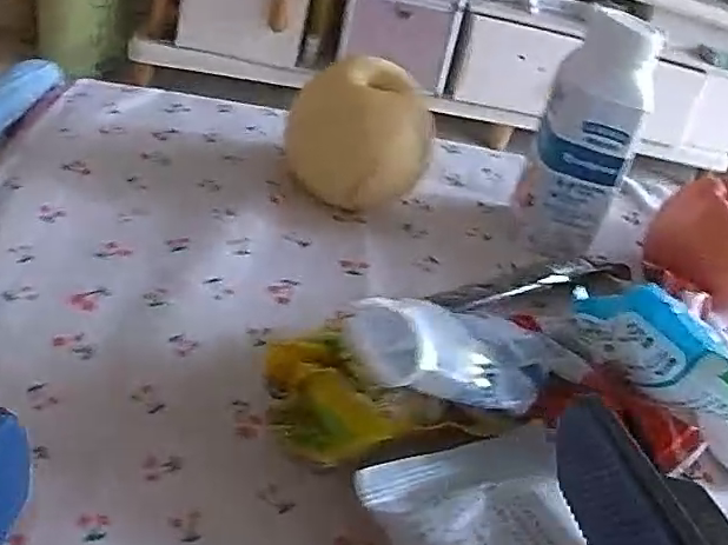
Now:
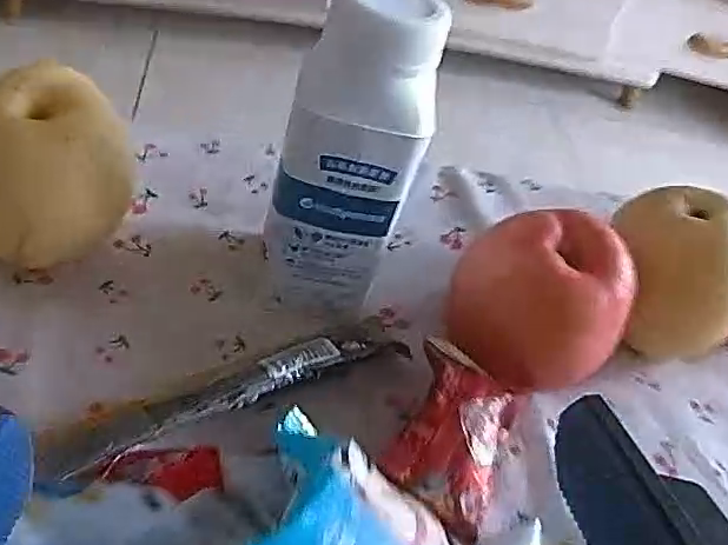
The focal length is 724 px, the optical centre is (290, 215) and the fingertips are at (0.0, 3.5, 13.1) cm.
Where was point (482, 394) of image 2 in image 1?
[690, 290]
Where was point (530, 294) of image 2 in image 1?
[712, 228]
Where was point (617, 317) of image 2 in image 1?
out of view
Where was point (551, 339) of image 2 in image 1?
[727, 261]
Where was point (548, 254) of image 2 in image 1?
[721, 200]
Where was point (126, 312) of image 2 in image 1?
[428, 243]
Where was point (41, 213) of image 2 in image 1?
[381, 159]
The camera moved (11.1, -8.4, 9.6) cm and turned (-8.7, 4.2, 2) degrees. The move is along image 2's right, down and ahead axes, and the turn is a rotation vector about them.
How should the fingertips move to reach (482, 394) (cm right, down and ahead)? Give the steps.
Same point in image 1: (690, 290)
Lens distortion: large, but it has little effect on this depth
With the camera's turn undone = (690, 290) rotated by (8.7, -4.2, -2) degrees = (623, 166)
Parallax in y = 166 - 394 = -228 px
Pixels from centre = 166 - 215 = -49 px
Depth = (focal length * move down - pixels from centre * move ahead) / parallax = (724 * (-8.4) - (-49) * 9.6) / (-228) = (-6081.6 - (-470.4)) / (-228) = -5611.2 / (-228) = 24.6 cm
Right of the camera: about 6.8 cm
Down from the camera: about 6.4 cm
Offset = (right, down, depth) - fingertips = (6.8, 6.4, 24.6) - (0.0, 3.5, 13.1) = (6.8, 2.9, 11.5) cm
Would the fingertips close on that exact spot? no
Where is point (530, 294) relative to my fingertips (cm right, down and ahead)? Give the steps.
Same point in image 1: (712, 228)
Lens distortion: large, but it has little effect on this depth
With the camera's turn undone = (712, 228) rotated by (8.7, -4.2, -2) degrees = (646, 106)
Parallax in y = 106 - 294 = -188 px
Pixels from centre = 106 - 215 = -109 px
Depth = (focal length * move down - pixels from centre * move ahead) / parallax = (724 * (-8.4) - (-109) * 9.6) / (-188) = (-6081.6 - (-1046.4)) / (-188) = -5035.2 / (-188) = 26.8 cm
Right of the camera: about 9.3 cm
Down from the camera: about 3.1 cm
Offset = (right, down, depth) - fingertips = (9.3, 3.1, 26.8) - (0.0, 3.5, 13.1) = (9.3, -0.4, 13.7) cm
Would the fingertips close on that exact spot? no
